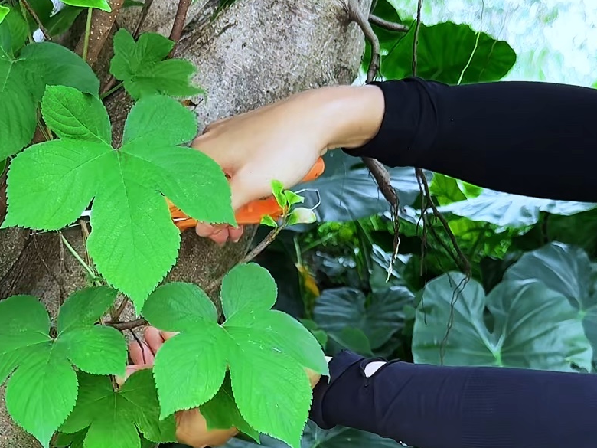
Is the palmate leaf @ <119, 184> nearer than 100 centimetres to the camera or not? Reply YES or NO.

YES

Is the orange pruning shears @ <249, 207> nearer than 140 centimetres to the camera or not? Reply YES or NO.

YES

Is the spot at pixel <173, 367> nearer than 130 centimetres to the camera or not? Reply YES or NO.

YES

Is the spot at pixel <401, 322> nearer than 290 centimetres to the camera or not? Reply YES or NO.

YES

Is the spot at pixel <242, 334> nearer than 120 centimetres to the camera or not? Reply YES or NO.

YES

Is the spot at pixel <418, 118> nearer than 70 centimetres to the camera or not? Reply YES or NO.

NO

